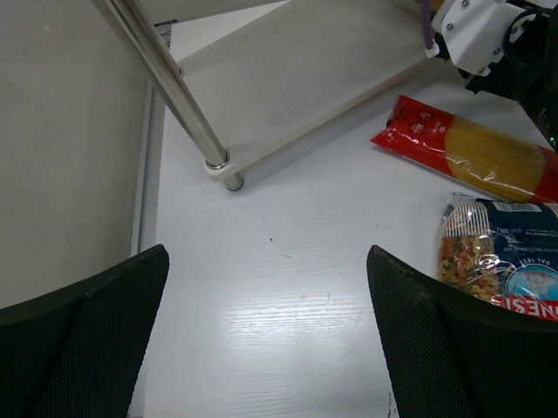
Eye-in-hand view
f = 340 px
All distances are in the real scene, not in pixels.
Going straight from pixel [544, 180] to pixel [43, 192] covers fifty-four centimetres.
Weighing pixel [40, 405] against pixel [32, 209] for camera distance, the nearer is pixel [40, 405].
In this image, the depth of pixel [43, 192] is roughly thirty-six centimetres.
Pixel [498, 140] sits forty centimetres from the camera.
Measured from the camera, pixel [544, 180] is thirty-seven centimetres away.
